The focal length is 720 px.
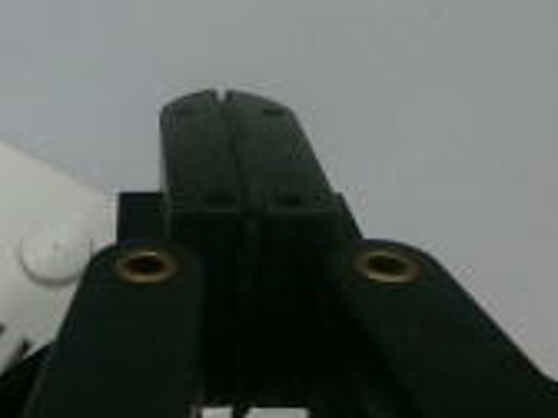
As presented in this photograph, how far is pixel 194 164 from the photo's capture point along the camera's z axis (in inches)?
3.59

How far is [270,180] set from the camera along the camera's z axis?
0.293 feet

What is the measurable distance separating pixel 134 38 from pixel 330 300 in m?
0.163

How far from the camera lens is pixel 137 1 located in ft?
0.746

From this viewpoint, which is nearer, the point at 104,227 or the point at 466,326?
the point at 466,326

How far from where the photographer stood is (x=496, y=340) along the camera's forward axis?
6.9 cm

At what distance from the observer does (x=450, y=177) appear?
0.686ft

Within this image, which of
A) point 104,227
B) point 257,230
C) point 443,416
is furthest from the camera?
point 104,227

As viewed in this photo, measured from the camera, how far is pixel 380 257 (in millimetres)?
81

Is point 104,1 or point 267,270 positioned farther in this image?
point 104,1

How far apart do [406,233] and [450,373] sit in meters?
0.135

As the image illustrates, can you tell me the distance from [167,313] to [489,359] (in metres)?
0.029

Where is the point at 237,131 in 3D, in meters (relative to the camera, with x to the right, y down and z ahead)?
(-0.006, -0.011, 0.101)

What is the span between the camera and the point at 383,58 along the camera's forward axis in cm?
22.9

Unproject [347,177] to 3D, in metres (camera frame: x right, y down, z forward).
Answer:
(0.018, -0.009, 0.204)

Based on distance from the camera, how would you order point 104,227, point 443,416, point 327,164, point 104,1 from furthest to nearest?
1. point 104,1
2. point 327,164
3. point 104,227
4. point 443,416

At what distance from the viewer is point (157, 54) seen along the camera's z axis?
0.217 meters

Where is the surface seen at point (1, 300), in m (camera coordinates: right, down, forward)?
(-0.055, 0.018, 0.137)

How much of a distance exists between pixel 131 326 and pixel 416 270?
0.031m

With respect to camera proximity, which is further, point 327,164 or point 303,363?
point 327,164

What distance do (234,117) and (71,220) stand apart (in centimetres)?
5.9

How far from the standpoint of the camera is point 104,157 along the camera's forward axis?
0.195 meters

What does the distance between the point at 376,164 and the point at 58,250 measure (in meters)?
0.098
